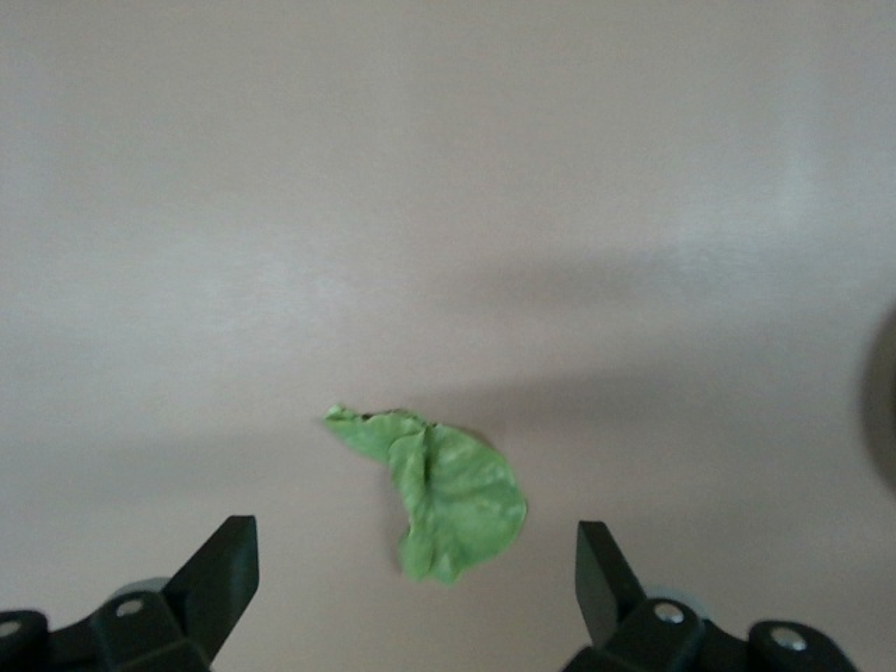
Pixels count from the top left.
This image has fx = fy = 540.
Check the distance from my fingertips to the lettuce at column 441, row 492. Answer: 19.5 centimeters
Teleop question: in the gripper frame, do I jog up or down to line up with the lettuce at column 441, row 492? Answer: down
